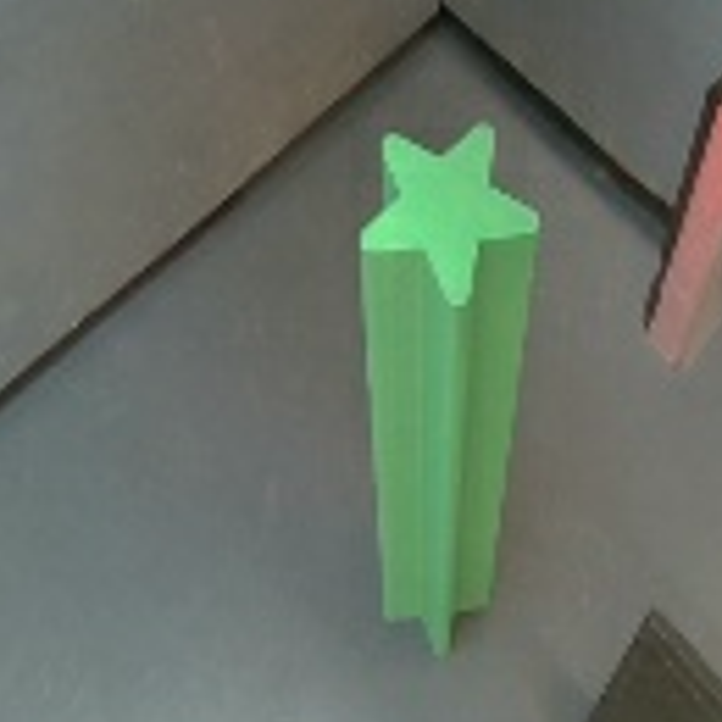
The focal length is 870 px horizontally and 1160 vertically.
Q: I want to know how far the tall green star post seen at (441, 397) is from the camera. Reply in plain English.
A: The camera is 18.3 centimeters from the tall green star post seen at (441, 397).
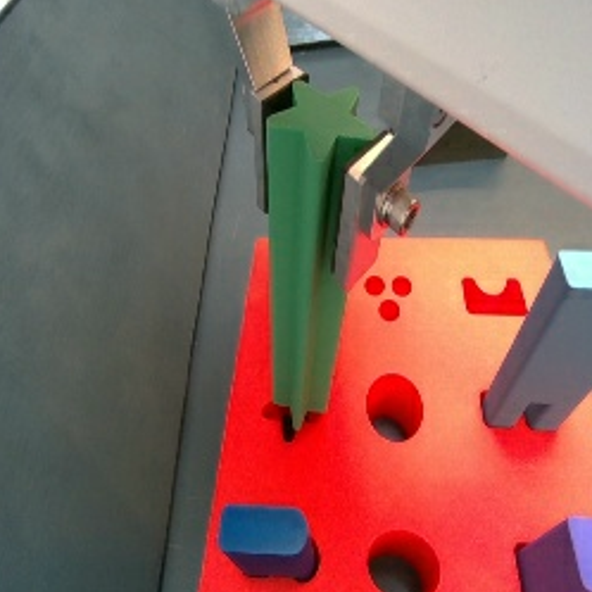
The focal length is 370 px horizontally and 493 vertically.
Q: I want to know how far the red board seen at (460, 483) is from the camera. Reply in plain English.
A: The camera is 21.3 centimeters from the red board seen at (460, 483).
